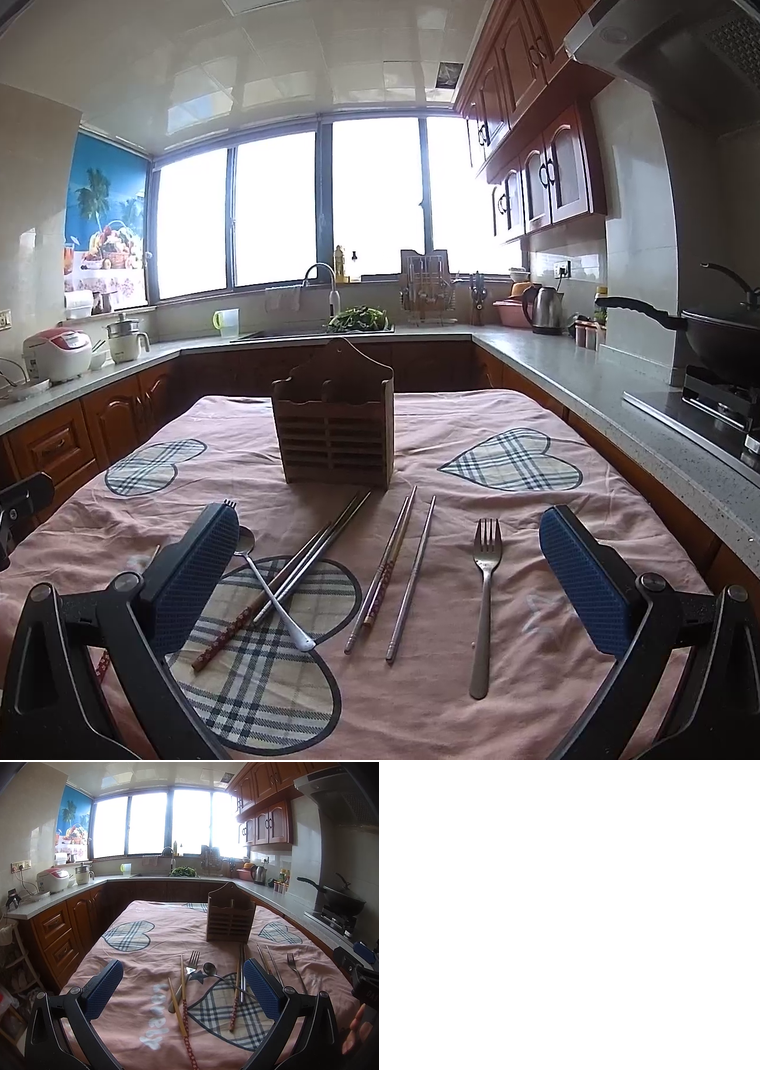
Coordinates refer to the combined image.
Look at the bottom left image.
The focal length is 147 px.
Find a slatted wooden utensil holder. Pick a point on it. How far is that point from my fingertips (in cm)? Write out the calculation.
Where the fingertips would meet: at (182, 955), depth ≈ 13.1 cm
Slatted wooden utensil holder: at (230, 919), depth ≈ 42.3 cm
Forward = object depth - fingertip depth = 42.3 - 13.1 = 29.2 cm
Right of the fingertips ≈ 14.3 cm
Down from the fingertips ≈ -2.8 cm
Straight-line distance = √(forward² + right² + down²) = √(29.2² + 14.3² + (-2.8)²) = 32.6 cm
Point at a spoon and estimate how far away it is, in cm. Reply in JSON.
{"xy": [211, 970], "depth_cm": 32.2}
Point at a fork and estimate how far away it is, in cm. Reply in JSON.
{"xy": [192, 964], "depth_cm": 34.4}
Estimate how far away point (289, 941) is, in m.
0.427
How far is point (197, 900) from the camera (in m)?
1.602
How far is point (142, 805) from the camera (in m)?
1.783
